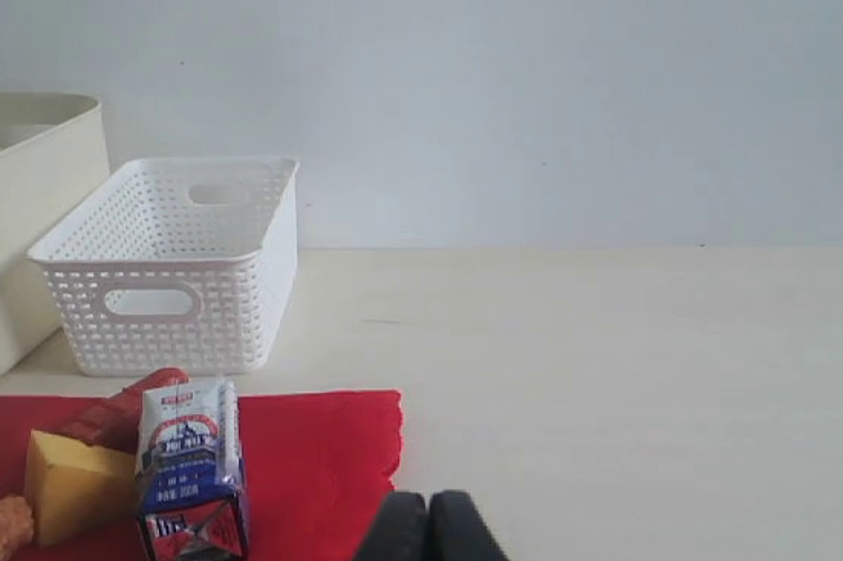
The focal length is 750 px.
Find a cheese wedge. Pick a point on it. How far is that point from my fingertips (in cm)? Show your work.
Where the fingertips would meet: at (432, 549), depth ~ 12.0 cm
Cheese wedge: at (80, 489), depth ~ 37.9 cm
Ahead = object depth - fingertip depth = 37.9 - 12.0 = 25.9 cm
Right of the fingertips ~ -17.2 cm
Down from the fingertips ~ 4.2 cm
Total distance = sqrt(ahead**2 + right**2 + down**2) = sqrt(25.9**2 + (-17.2)**2 + 4.2**2) = 31.4 cm
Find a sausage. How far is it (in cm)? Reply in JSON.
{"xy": [107, 424], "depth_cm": 42.8}
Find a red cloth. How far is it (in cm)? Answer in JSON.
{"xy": [322, 451], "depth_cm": 43.3}
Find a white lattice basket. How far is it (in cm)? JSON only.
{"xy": [169, 268], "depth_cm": 47.1}
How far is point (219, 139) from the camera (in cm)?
65.5
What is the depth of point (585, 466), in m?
0.433
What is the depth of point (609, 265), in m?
0.665
